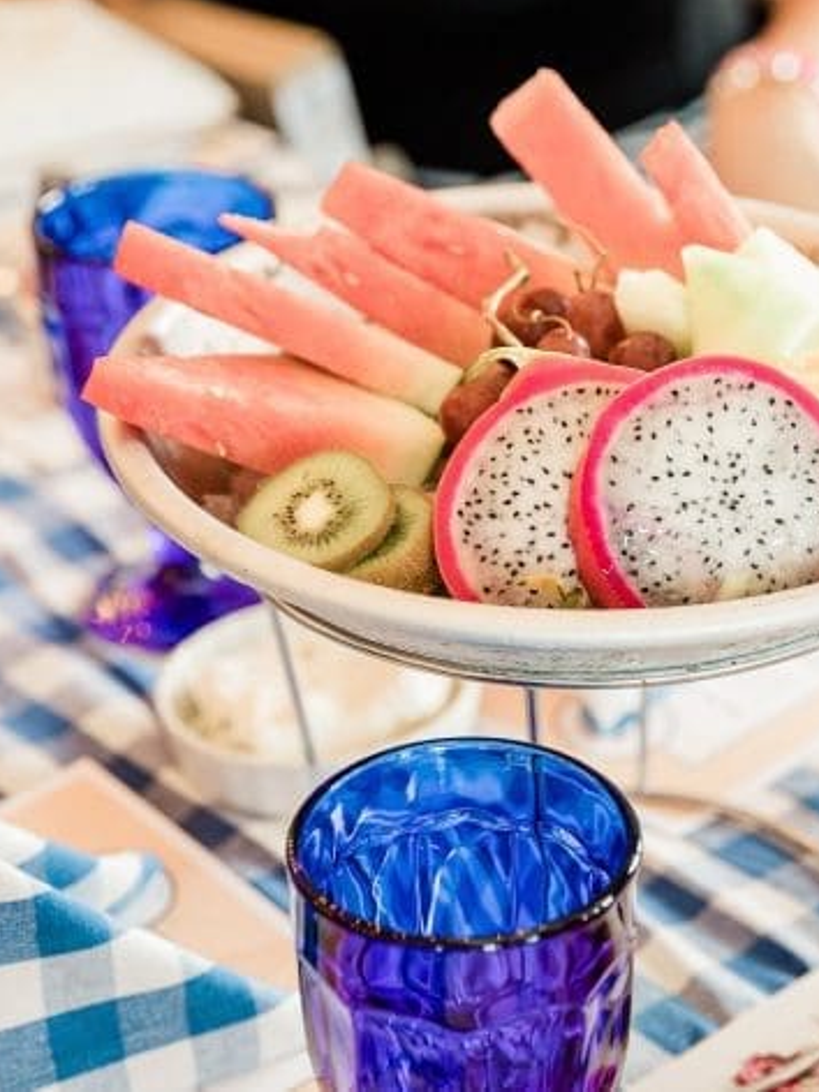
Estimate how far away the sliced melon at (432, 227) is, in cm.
89.9
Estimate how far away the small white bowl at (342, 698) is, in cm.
102.3
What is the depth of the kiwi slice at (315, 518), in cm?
76.6
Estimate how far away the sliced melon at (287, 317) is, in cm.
84.0
